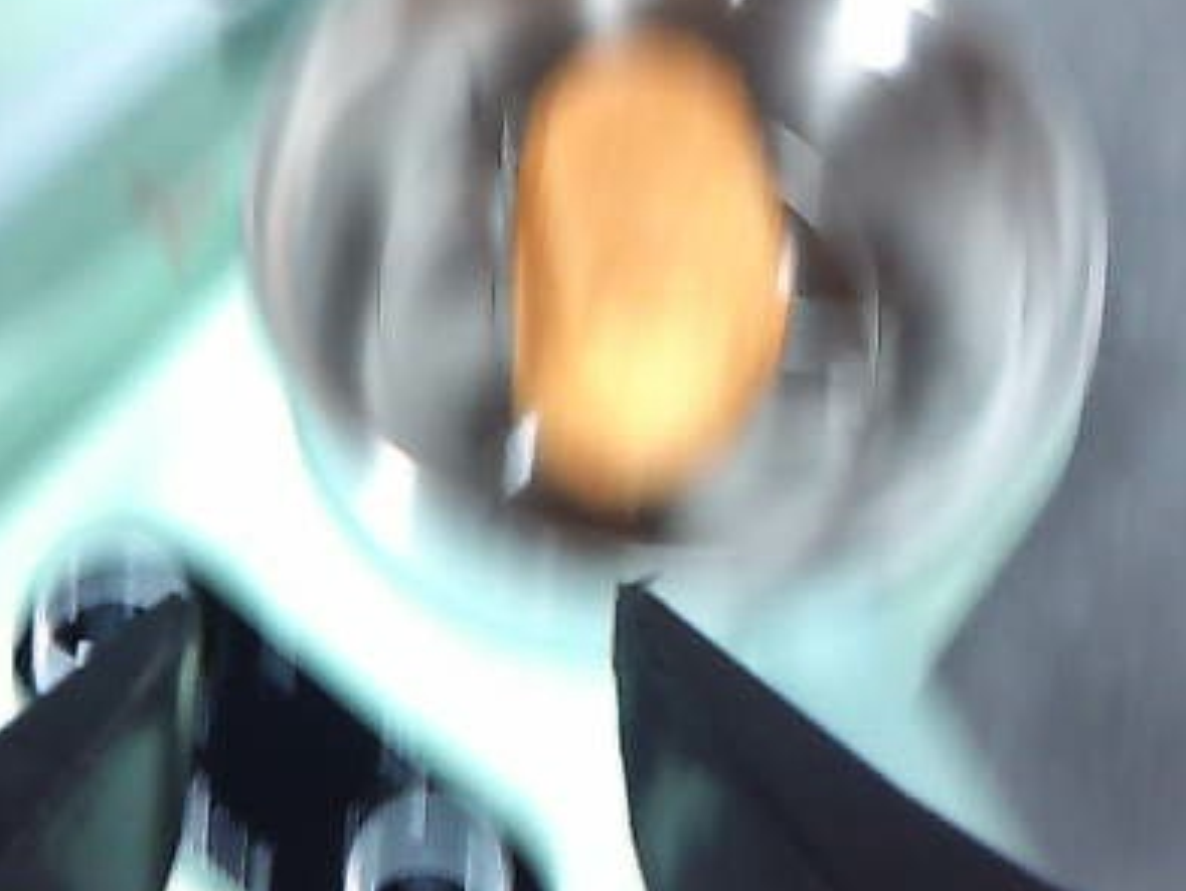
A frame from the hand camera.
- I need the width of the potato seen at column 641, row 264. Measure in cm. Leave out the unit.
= 5.3
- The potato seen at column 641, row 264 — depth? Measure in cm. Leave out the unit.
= 25.0
